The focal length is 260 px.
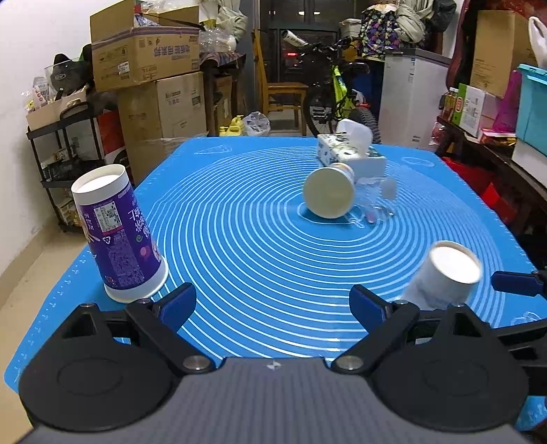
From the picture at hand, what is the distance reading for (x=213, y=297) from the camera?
0.799ft

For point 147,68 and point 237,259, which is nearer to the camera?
point 237,259

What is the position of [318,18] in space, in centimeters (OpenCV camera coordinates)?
(53.6, -243.7, 238.0)

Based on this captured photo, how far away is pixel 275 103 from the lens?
104.94 inches

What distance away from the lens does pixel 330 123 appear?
4.266 ft

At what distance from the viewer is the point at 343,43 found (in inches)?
51.13

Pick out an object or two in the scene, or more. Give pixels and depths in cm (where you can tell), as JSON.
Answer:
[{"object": "tissue box", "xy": [347, 154], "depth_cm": 41.5}, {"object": "bicycle", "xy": [337, 101]}, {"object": "purple cup", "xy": [120, 234], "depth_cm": 19.8}]

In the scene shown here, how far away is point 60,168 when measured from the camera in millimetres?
847

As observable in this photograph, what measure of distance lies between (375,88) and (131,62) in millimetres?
1893

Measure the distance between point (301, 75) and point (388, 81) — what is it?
1431mm

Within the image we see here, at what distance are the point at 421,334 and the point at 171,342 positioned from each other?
0.294ft

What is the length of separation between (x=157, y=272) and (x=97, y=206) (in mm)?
97

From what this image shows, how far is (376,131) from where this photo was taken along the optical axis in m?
0.791

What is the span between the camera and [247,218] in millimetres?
353

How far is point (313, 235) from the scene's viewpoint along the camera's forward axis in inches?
12.67

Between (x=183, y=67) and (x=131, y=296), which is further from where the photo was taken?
(x=183, y=67)

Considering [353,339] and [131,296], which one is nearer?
[353,339]

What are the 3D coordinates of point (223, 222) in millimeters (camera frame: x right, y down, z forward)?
(-66, 1, 345)
